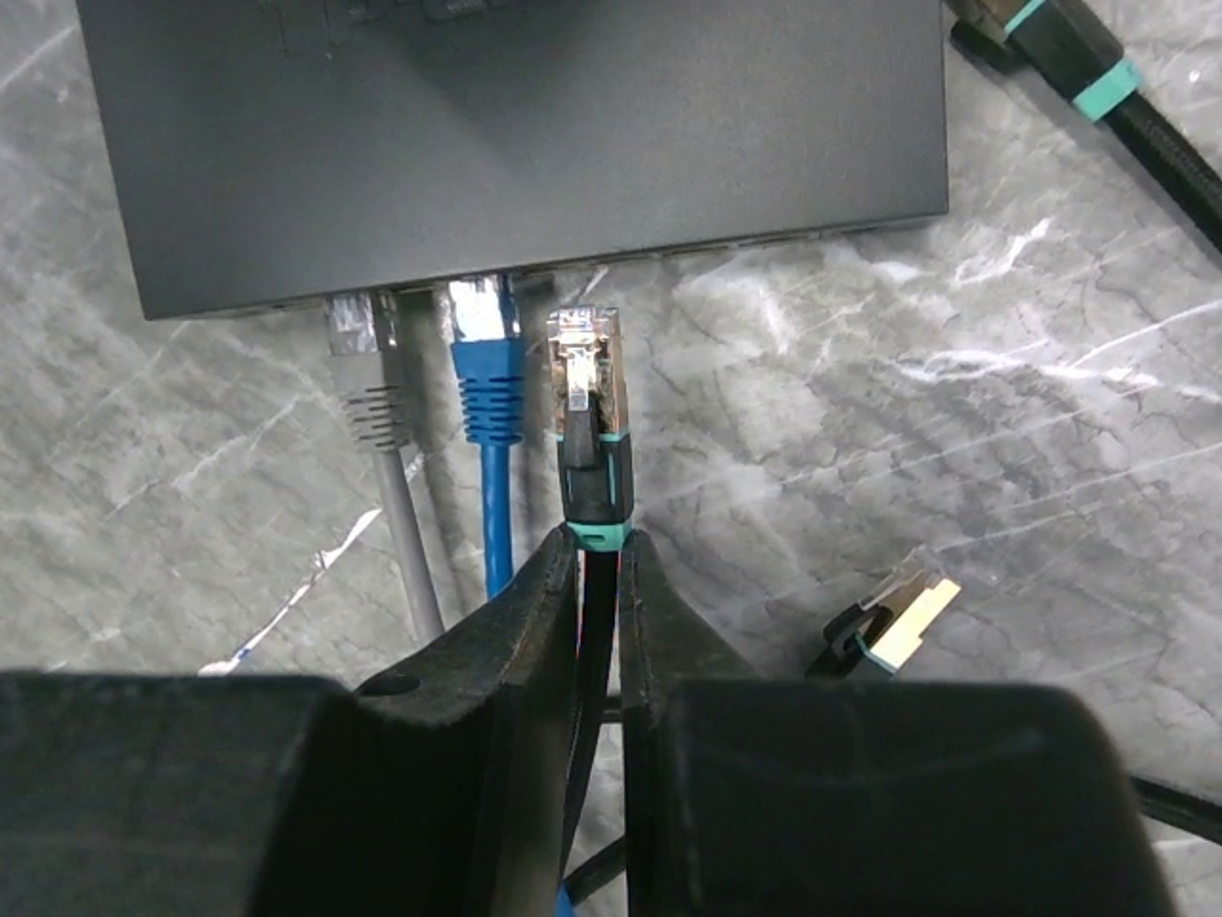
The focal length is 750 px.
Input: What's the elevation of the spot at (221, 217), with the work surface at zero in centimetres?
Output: ~2.5 centimetres
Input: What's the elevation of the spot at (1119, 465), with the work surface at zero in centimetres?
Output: ~0.0 centimetres
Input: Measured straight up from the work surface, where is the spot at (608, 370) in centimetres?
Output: ~3.4 centimetres
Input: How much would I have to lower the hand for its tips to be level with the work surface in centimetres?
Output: ~2.0 centimetres
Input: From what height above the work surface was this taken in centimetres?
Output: ~15.8 centimetres
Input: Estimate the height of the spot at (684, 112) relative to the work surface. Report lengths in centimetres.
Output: ~2.5 centimetres
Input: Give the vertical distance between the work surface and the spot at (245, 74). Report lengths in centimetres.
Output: ~2.5 centimetres
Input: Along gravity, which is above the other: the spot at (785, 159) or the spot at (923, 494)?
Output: the spot at (785, 159)
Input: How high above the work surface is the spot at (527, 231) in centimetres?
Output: ~2.5 centimetres
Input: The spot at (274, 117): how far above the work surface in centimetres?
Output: ~2.5 centimetres
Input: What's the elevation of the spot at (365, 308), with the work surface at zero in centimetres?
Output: ~1.6 centimetres
